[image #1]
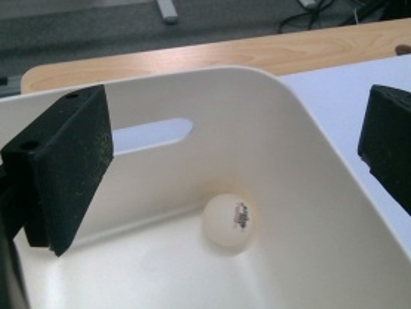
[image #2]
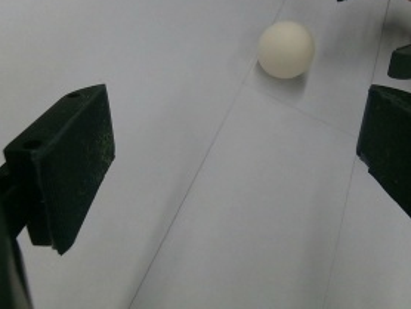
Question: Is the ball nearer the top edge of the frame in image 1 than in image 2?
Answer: no

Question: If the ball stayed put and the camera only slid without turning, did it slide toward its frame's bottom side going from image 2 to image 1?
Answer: no

